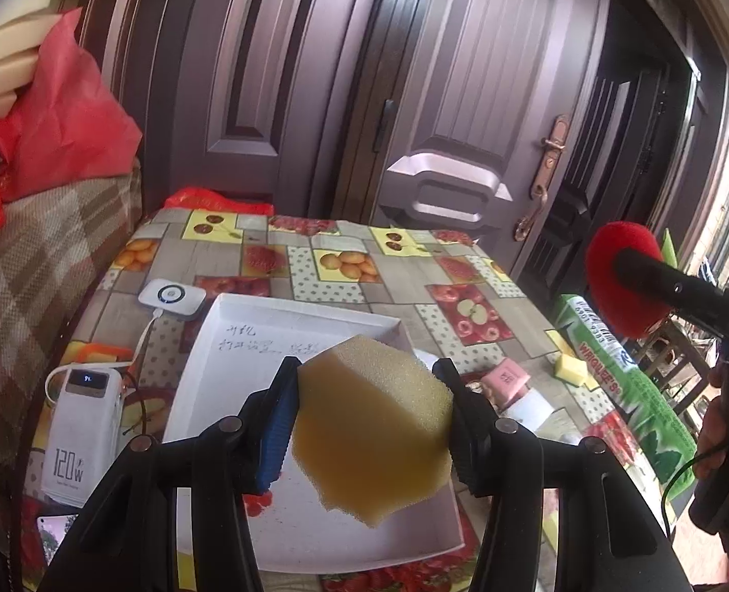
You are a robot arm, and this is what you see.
Distance, the white tray @ 227,366 to the green box @ 626,381 (m)?
0.818 m
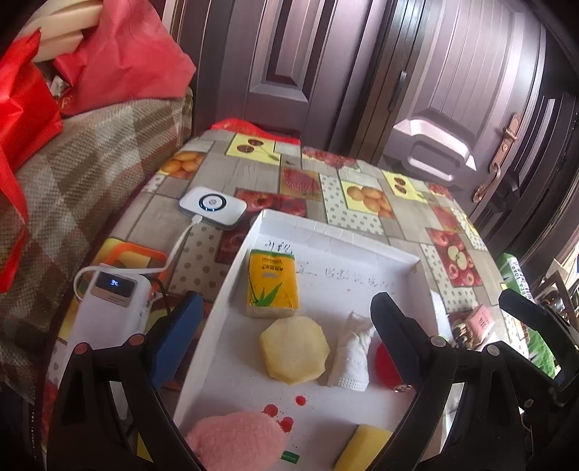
Distance, the white power bank @ 112,308 to the apple @ 384,362 (m)?
0.270 m
